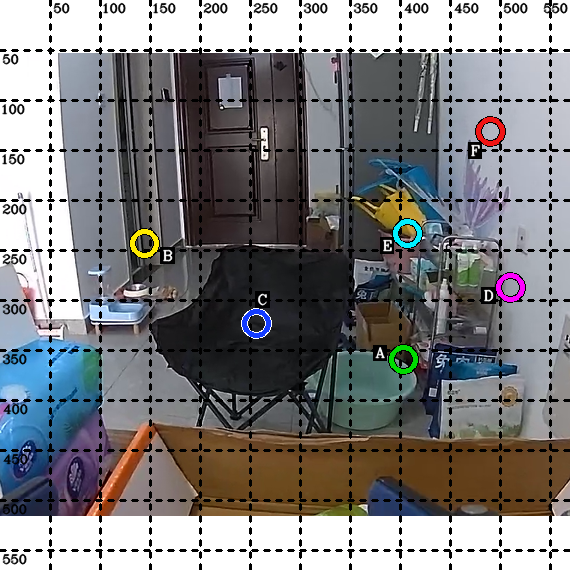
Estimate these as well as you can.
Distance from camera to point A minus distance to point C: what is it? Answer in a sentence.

My estimate is 0.47 m.

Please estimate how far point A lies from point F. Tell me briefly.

Around 1.03 m, point to point.

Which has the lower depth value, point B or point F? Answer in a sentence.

I'd say point F.

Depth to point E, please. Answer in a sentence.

I'd estimate 2.32 m.

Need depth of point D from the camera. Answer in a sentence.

I'd say 1.66 m.

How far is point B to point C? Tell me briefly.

approx 2.40 m

